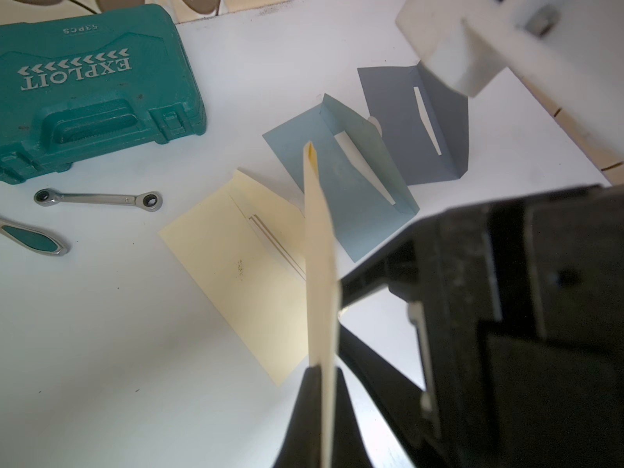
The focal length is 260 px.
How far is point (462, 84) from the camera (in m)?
0.093
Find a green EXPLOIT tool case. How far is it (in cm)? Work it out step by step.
Location: (79, 88)
Endpoints: (52, 21), (88, 157)
Size in the image = sqrt((88 - 52)**2 + (157 - 21)**2) = 141 px
True size ~ 17.6 cm
Distance = focal length * true size / size in the image = 260 * 17.6 / 141 = 32.5 cm
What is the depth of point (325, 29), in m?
0.472
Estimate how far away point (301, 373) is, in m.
0.279
